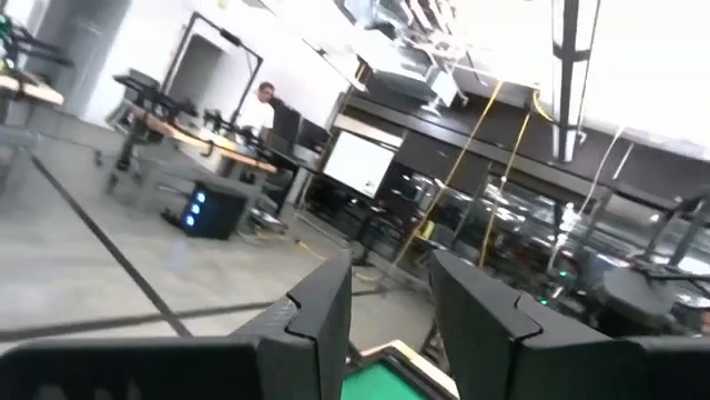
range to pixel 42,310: 1.58 m
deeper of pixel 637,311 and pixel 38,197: pixel 38,197
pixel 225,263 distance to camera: 2.93 m
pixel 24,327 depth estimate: 1.45 m
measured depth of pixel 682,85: 3.27 m
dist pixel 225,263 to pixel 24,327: 1.50 m
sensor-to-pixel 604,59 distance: 3.35 m
